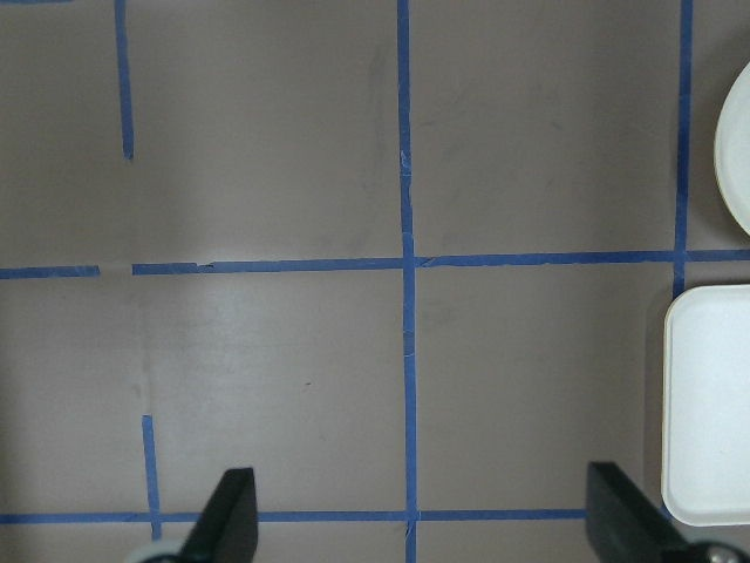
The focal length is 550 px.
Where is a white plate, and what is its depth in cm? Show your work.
Location: (707, 331)
Opposite edges: (706, 287), (706, 524)
Size in the image = 524 - 287 = 237 px
Physical size: about 22.1 cm
Depth = focal length * physical size / size in the image = 550 * 22.1 / 237 = 51.3 cm
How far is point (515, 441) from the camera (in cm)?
50.4
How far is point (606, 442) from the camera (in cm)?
50.1
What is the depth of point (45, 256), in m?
0.496
